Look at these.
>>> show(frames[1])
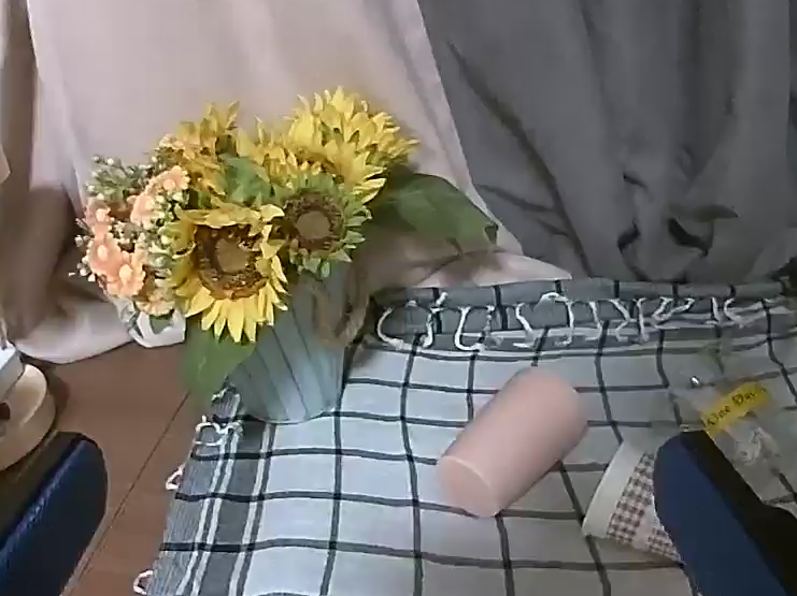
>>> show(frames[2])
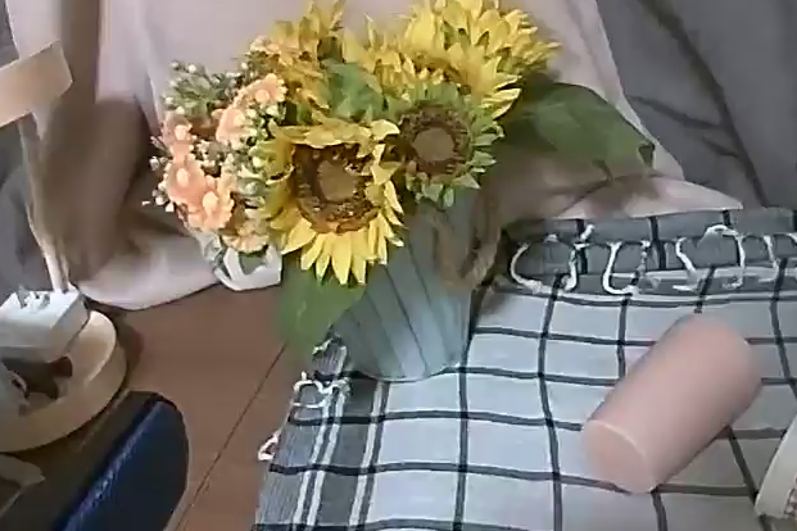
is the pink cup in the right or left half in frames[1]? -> Right.
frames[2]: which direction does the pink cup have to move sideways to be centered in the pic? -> Left.
